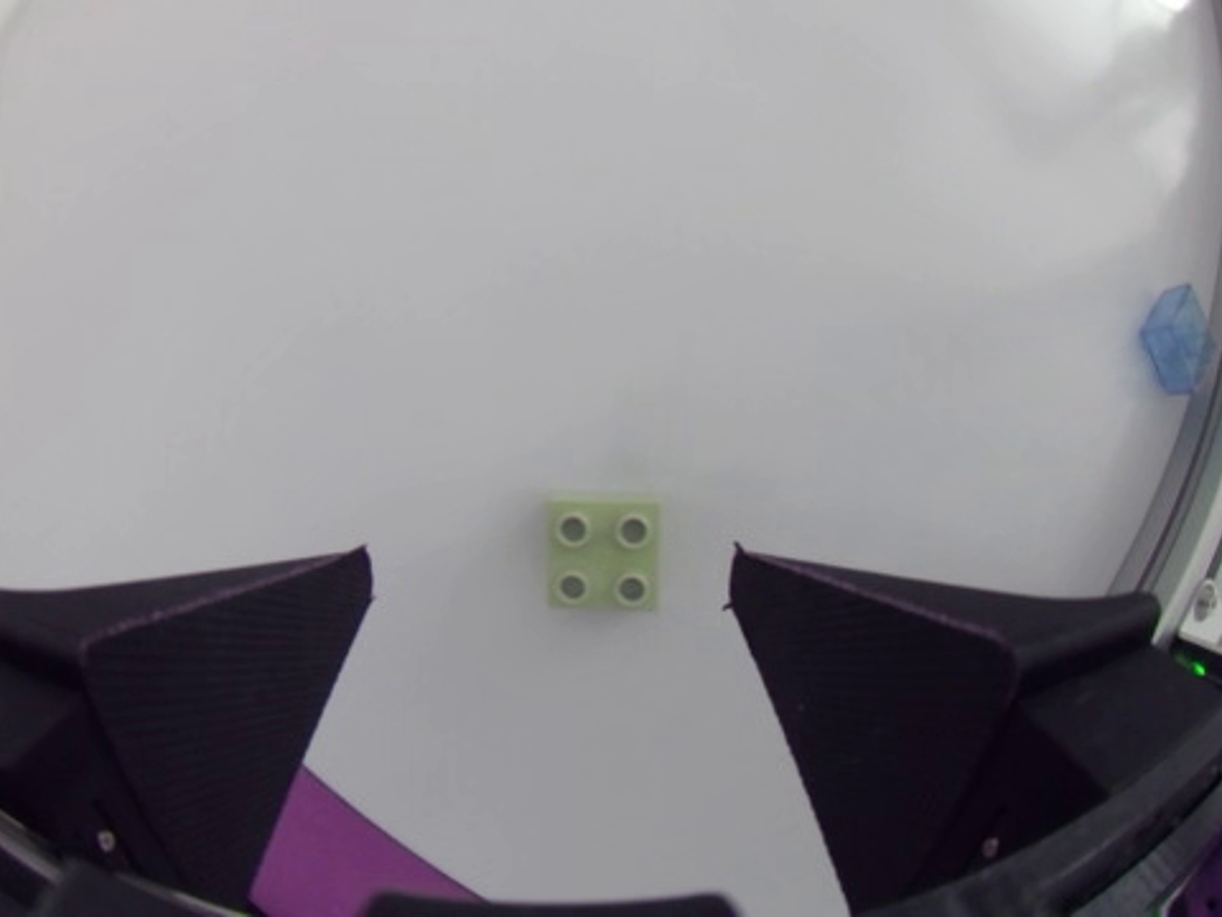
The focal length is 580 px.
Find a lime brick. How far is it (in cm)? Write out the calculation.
Position in the image: (604, 554)
Edge pixels: (549, 550), (659, 553)
Apparent size = sqrt((659 - 549)^2 + (553 - 550)^2) = 110 px
Real size ≈ 3.0 cm
Distance from the camera = focal length * real size / apparent size = 580 * 3.0 / 110 = 15.8 cm
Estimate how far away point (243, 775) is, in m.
0.059
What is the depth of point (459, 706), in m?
0.179
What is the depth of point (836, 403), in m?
0.162
